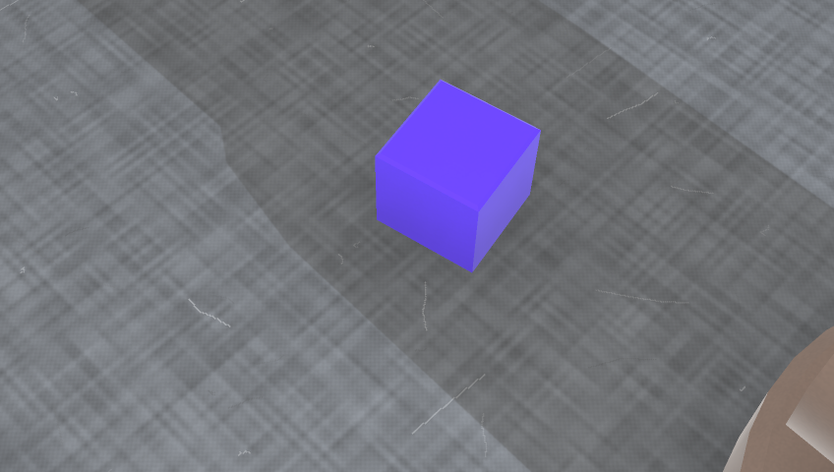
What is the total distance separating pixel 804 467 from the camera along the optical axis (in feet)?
0.82

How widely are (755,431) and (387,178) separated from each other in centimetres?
11.5

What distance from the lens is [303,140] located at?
0.34 m

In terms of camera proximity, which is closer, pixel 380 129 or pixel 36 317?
pixel 36 317

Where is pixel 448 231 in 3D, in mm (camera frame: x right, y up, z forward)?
(9, 1, 308)

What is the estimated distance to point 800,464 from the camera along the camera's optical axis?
0.25 m

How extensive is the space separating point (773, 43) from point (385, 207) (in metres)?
0.14

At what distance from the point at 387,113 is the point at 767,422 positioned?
150mm

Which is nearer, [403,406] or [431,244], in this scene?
[403,406]

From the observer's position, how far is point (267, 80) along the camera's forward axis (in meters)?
0.36

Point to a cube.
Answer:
(455, 174)

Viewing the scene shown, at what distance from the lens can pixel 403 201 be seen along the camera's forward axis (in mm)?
310

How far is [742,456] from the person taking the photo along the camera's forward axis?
0.26 m

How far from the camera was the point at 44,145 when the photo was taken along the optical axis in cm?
34.0

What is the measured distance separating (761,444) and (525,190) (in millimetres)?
103

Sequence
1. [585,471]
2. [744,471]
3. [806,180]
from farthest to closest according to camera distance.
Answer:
[806,180] > [585,471] > [744,471]

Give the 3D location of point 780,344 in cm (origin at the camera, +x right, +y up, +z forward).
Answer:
(9.9, -3.0, 30.7)

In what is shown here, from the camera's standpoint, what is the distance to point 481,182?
0.29 m
